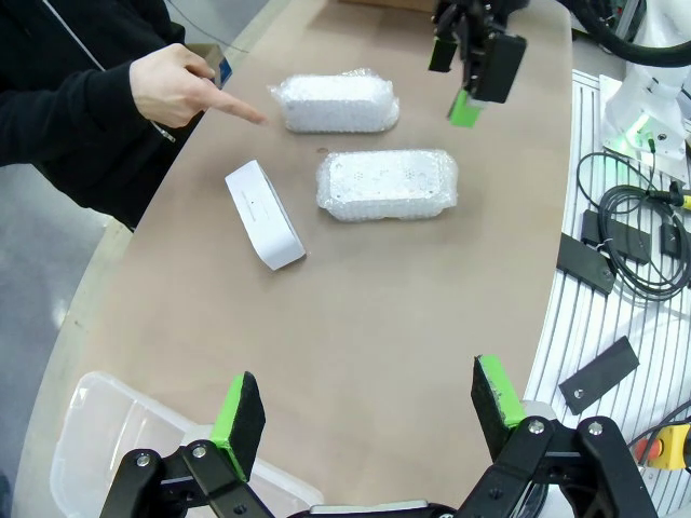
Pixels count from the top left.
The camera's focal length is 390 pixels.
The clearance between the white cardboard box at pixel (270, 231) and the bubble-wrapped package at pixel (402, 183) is 1.7in.
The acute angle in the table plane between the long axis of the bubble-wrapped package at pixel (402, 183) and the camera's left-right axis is 0 deg.
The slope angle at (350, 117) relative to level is 90 deg.
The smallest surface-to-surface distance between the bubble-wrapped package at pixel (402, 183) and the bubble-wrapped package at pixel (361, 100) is 2.6in.
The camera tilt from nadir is 22 deg.
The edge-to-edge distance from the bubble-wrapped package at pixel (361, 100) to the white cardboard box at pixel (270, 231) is 3.7in.
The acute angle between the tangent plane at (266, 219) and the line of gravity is 88 deg.
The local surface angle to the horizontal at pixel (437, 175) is 8 deg.
